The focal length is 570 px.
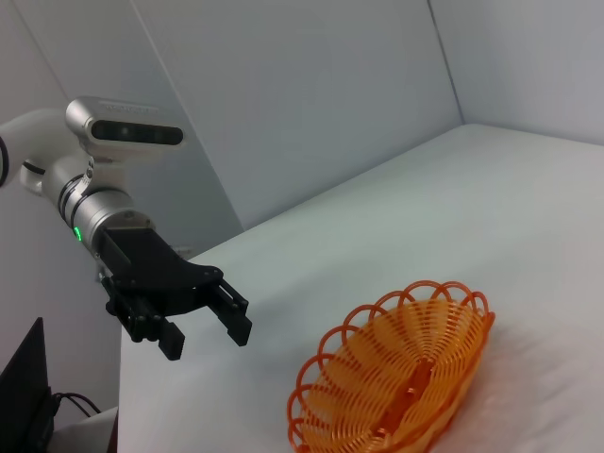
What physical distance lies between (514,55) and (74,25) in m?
0.78

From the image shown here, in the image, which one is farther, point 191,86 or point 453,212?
point 191,86

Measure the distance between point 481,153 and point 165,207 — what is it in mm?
690

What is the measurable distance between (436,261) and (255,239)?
33.4 cm

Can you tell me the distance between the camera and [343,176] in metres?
0.91

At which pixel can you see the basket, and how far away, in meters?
(401, 378), 0.425 meters

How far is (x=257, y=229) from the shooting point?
2.841 feet

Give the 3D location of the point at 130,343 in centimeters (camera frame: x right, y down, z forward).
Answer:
(-21.0, 13.7, 68.1)

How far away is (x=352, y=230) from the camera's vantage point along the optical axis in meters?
0.71

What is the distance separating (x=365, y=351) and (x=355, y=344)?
1.1cm

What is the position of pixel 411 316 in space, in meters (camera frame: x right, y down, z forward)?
(0.083, 0.072, 0.461)

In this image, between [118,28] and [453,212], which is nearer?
[453,212]

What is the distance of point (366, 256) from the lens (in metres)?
0.64

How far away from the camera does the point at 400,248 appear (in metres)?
0.62

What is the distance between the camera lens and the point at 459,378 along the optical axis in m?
0.37

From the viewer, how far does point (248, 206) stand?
0.89 meters

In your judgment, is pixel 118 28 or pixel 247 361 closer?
pixel 247 361

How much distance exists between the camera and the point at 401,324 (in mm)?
463
